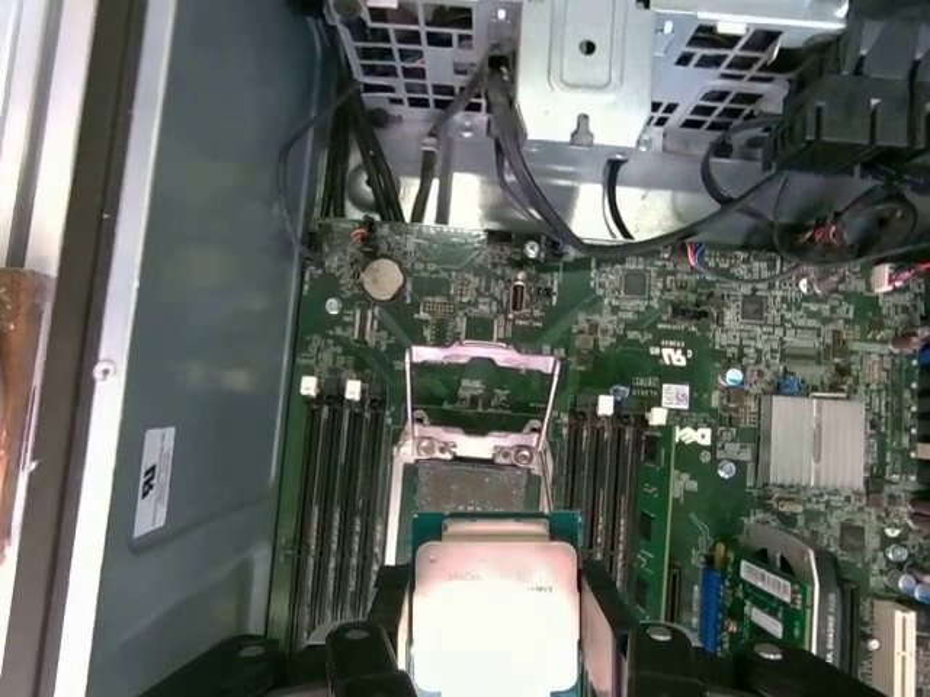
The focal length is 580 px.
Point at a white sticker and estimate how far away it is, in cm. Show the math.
Pixel: (160, 439)
Endpoints: (149, 532), (160, 429)
Apparent span = √((160 - 149)² + (532 - 429)²) = 104 px
Actual span ≈ 3.0 cm
Distance from the camera = focal length · actual span / apparent span = 580 · 3.0 / 104 = 16.7 cm
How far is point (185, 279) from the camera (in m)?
0.177
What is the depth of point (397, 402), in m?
0.278
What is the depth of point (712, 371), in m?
0.278
